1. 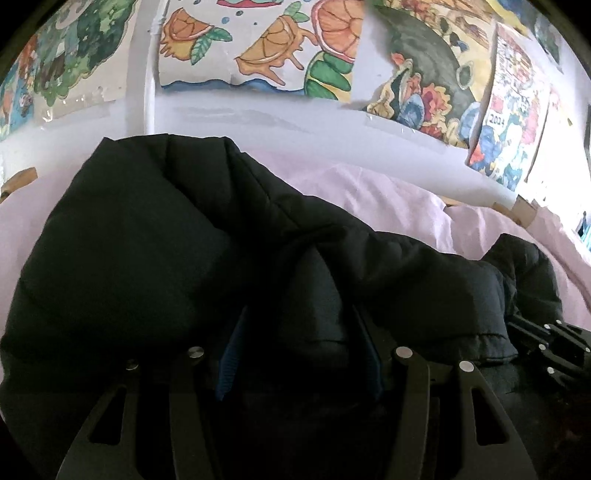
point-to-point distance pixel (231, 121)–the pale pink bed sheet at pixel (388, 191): 21.8cm
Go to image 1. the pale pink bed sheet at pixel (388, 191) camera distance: 26.1cm
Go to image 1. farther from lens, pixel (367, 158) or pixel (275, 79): Pixel (367, 158)
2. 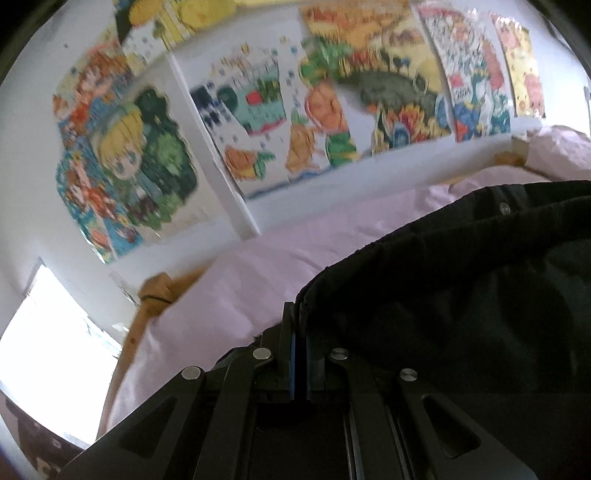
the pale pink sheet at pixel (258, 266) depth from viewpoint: 38.7cm
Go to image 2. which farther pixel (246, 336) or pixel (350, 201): Pixel (350, 201)
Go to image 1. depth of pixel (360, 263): 11.2cm
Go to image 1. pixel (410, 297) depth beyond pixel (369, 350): 3.3cm
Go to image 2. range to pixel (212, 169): 44.0cm
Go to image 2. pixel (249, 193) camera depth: 47.3cm
